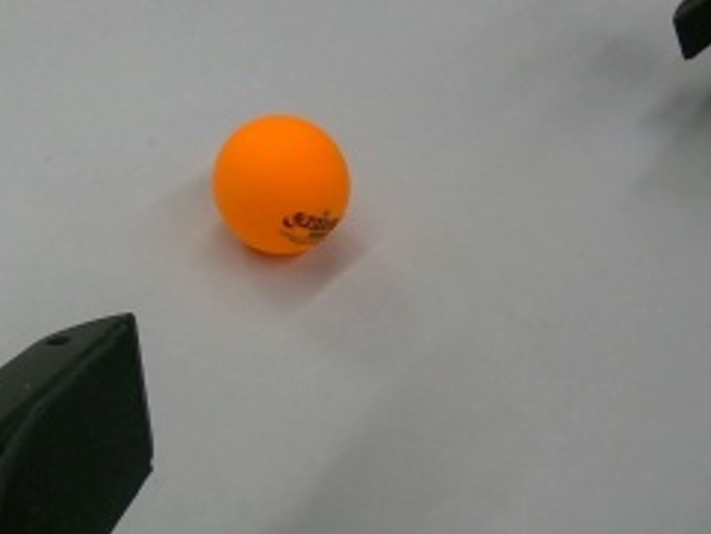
<question>For this image, determine the depth of the orange ball at pixel x=278, y=169. A rough figure will do. Reply in plain English.</question>
<answer>About 176 millimetres from the camera.</answer>
<question>Exceeds 20 millimetres in width: the orange ball at pixel x=278, y=169? True or false?</question>
<answer>true</answer>
